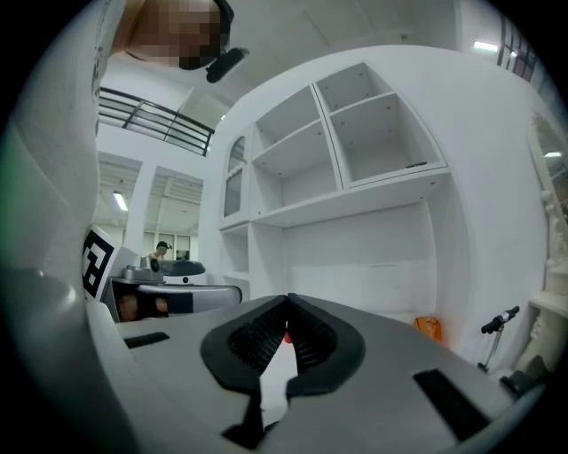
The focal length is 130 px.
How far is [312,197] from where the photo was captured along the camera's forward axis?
0.80m

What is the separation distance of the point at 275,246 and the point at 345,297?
18.84 inches

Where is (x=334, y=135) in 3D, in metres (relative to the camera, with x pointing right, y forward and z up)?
(0.178, 0.435, 0.356)

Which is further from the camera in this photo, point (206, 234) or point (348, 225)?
point (206, 234)

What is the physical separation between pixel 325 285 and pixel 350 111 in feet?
2.81

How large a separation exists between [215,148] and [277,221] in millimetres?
2155

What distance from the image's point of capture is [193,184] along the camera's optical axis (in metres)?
2.29

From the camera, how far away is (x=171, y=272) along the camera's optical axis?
1015 millimetres

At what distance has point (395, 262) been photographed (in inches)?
19.62

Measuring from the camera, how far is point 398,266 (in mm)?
488

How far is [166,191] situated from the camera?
2350 mm

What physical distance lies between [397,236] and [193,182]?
303.1 cm

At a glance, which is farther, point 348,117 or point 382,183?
point 348,117

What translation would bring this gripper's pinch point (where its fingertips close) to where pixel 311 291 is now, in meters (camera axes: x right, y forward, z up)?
(0.143, 0.616, -0.315)

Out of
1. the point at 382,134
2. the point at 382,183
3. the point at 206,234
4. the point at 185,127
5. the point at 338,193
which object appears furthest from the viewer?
the point at 185,127

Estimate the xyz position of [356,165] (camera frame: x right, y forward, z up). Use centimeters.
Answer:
(38.3, 65.5, 35.0)

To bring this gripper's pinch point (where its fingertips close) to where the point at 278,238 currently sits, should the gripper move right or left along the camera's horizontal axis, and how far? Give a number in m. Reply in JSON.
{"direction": "left", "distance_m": 0.051}

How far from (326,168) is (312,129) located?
27.0 cm

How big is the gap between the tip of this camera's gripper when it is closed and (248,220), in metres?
0.60

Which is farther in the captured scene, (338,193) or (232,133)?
(232,133)

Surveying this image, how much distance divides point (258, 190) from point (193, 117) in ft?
11.22

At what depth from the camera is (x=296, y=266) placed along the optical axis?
2.655 feet

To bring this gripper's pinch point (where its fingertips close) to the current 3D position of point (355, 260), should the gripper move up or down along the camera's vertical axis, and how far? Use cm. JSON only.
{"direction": "down", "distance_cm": 11.0}

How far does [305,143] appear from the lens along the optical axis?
24.99 inches

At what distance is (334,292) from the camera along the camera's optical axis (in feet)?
2.12

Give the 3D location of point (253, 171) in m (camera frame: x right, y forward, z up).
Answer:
(-0.204, 0.743, 0.336)

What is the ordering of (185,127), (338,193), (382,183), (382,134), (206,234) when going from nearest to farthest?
(382,183)
(338,193)
(382,134)
(206,234)
(185,127)
